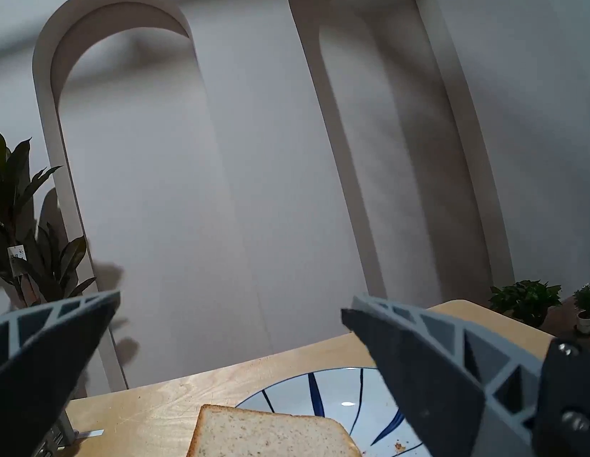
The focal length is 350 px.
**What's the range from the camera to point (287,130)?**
About 1.59 metres

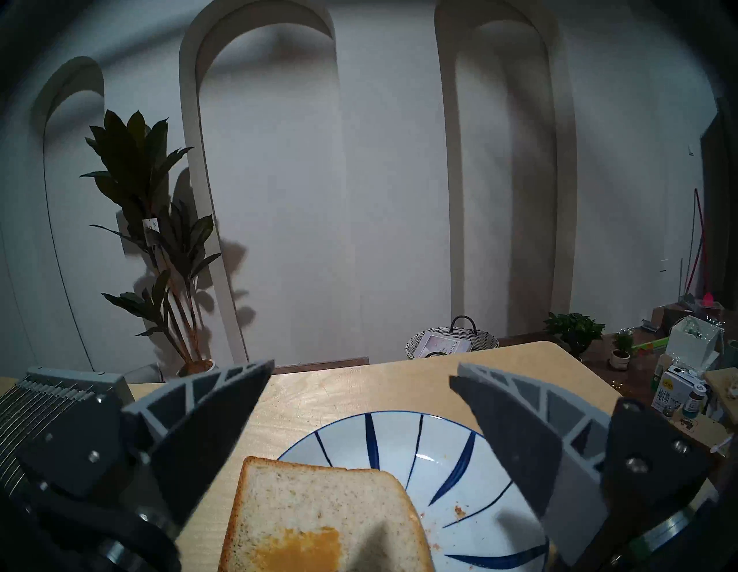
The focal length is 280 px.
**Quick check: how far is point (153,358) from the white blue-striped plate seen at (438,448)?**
About 2.16 metres

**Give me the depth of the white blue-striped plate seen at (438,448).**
About 0.23 metres

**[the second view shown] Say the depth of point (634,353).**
About 1.34 metres

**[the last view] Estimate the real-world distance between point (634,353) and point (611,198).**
About 0.92 metres

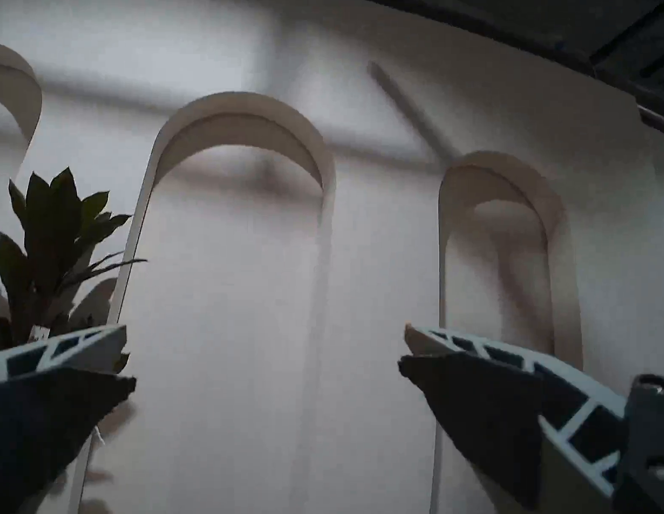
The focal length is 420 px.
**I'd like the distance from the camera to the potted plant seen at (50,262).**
About 1.13 metres

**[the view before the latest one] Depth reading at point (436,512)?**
About 0.19 metres

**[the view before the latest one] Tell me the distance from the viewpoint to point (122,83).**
About 1.12 metres

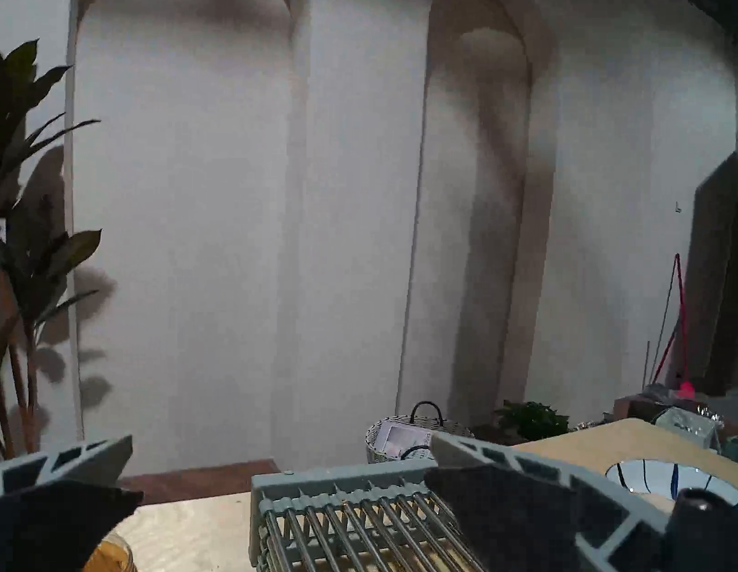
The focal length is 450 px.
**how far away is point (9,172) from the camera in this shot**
About 1.12 metres

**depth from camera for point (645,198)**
About 2.61 metres

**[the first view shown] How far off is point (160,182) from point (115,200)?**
About 0.25 metres

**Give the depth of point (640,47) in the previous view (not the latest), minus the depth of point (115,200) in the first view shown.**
1.82 metres

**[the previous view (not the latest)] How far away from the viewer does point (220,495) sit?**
About 1.54 metres

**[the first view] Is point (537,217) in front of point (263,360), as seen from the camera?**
No

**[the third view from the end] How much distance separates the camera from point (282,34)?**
About 1.29 metres

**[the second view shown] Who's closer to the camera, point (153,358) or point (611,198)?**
Point (611,198)

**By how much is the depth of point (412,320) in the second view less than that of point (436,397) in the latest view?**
0.72 metres

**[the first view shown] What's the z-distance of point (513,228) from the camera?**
About 1.81 metres

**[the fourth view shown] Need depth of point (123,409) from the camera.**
About 1.57 metres

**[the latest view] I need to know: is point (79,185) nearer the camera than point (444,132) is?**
Yes

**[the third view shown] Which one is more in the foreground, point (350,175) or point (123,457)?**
Point (123,457)

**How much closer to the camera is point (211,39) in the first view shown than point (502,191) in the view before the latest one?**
0.83 metres

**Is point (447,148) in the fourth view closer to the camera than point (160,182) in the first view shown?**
No

